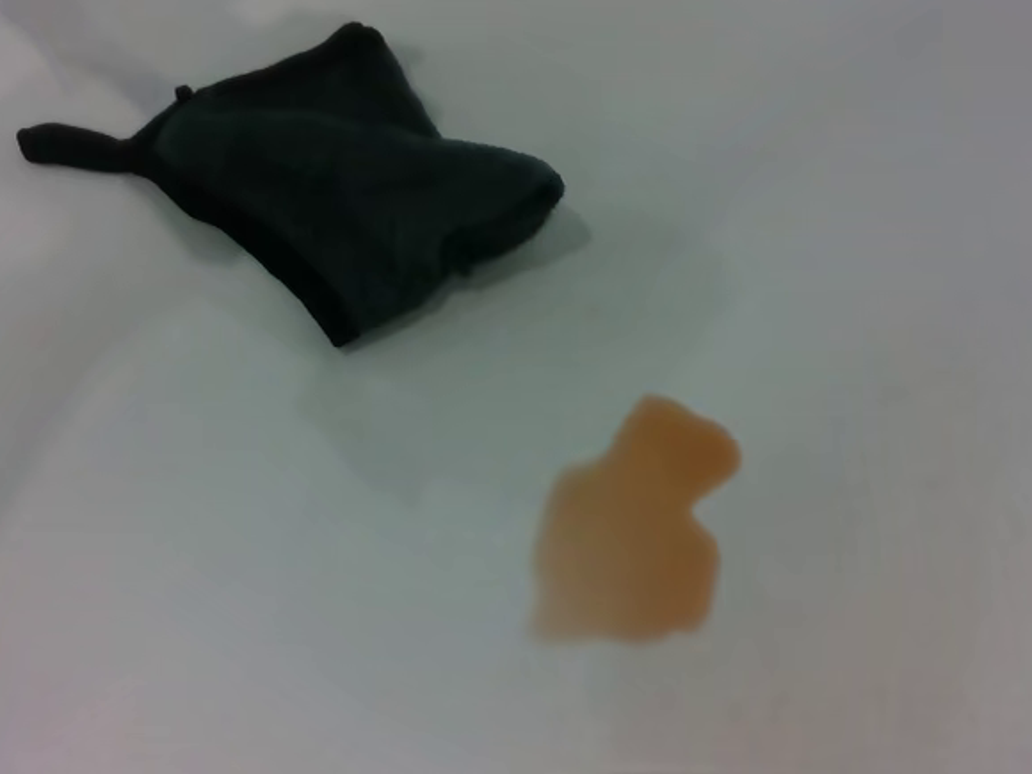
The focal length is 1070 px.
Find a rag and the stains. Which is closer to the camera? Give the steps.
Rag: at (335, 184), depth ~ 32.1 cm
Stains: at (632, 527), depth ~ 28.7 cm
Compare the depths: 28.7 < 32.1
Closer: stains
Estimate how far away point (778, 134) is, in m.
0.344
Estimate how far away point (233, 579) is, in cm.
29.2
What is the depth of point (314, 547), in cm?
29.4
